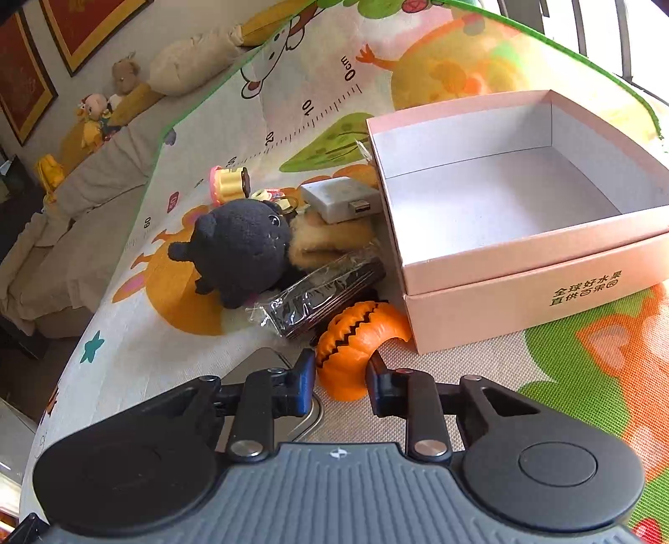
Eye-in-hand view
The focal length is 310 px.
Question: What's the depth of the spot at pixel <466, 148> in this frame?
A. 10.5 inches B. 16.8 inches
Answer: A. 10.5 inches

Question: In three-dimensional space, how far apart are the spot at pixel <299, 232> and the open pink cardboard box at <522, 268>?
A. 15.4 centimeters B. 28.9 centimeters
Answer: A. 15.4 centimeters

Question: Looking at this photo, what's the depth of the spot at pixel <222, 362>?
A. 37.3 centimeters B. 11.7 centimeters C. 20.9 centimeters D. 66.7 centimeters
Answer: C. 20.9 centimeters

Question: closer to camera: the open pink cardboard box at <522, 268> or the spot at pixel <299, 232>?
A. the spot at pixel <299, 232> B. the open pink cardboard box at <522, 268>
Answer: B. the open pink cardboard box at <522, 268>

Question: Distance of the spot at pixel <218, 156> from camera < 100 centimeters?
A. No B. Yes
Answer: B. Yes

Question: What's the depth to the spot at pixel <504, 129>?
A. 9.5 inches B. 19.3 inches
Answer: A. 9.5 inches

